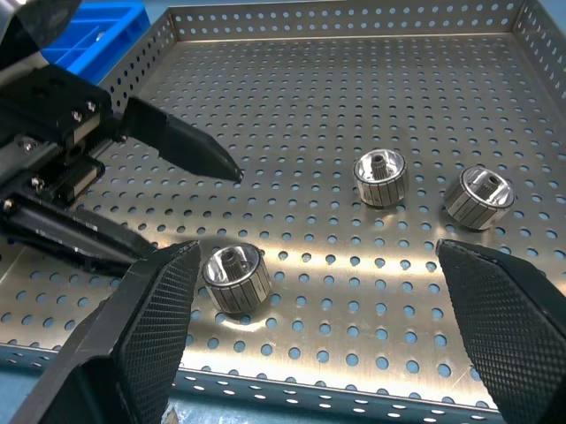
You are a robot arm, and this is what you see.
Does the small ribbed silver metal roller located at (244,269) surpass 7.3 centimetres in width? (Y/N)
N
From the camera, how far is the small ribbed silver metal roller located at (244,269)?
20 centimetres
